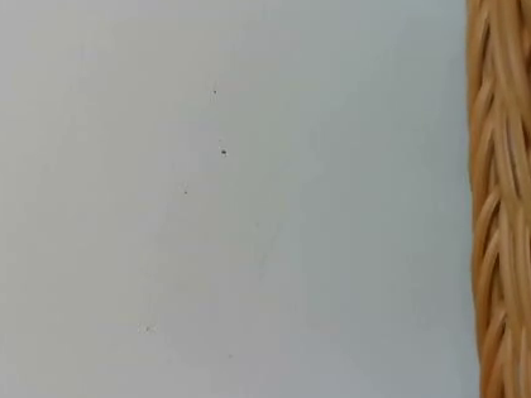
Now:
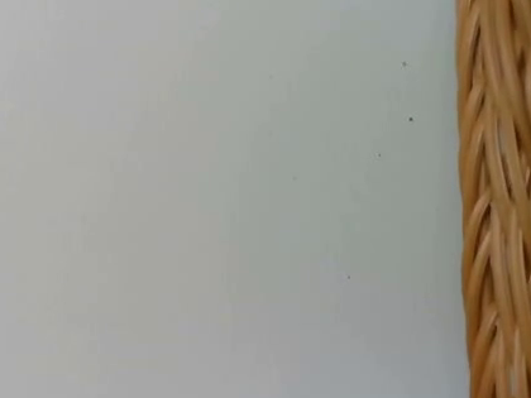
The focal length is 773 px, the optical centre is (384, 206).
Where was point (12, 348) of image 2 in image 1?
out of view
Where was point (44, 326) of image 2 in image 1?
out of view
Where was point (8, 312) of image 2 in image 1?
out of view
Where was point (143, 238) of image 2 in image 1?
out of view
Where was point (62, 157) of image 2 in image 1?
out of view
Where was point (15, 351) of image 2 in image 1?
out of view
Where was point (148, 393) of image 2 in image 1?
out of view
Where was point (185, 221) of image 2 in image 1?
out of view
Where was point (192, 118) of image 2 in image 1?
out of view
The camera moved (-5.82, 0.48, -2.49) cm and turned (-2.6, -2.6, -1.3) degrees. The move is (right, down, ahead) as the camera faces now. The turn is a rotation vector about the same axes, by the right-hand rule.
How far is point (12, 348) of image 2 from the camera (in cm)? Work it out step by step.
In image 1: out of view, so can't triangulate
Estimated depth ≈ 25.3 cm
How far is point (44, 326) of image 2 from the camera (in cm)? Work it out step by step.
In image 1: out of view, so can't triangulate
Estimated depth ≈ 25.8 cm
